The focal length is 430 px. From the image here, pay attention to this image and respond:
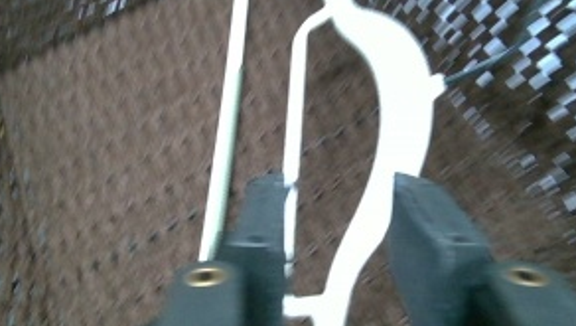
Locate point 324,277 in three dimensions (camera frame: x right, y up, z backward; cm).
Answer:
(1.8, -5.7, -21.0)

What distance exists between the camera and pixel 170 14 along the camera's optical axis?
32.0 centimetres

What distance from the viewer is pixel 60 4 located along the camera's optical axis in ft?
1.01

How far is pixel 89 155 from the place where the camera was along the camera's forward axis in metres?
0.27

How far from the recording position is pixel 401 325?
0.639 feet

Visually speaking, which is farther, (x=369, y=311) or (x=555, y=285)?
(x=369, y=311)

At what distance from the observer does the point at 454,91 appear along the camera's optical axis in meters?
0.25

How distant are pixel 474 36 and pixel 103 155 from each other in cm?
22.2

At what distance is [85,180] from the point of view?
0.26 metres

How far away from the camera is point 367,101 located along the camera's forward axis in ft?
0.83

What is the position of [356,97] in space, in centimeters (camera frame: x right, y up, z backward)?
(4.0, 3.8, -25.5)

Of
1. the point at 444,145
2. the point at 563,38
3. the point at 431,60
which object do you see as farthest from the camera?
the point at 431,60

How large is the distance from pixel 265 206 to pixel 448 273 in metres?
0.04

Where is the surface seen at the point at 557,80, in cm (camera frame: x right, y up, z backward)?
(10.7, 3.3, -16.9)

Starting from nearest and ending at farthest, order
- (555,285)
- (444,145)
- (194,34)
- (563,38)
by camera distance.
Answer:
(555,285) → (563,38) → (444,145) → (194,34)

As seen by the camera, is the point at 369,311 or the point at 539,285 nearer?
the point at 539,285

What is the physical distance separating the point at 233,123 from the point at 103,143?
0.09 m

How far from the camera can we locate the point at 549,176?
0.20 metres

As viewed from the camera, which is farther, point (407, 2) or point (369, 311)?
point (407, 2)

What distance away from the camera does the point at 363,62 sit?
0.870 feet

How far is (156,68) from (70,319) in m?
0.17

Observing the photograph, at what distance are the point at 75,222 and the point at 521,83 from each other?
24.7 centimetres
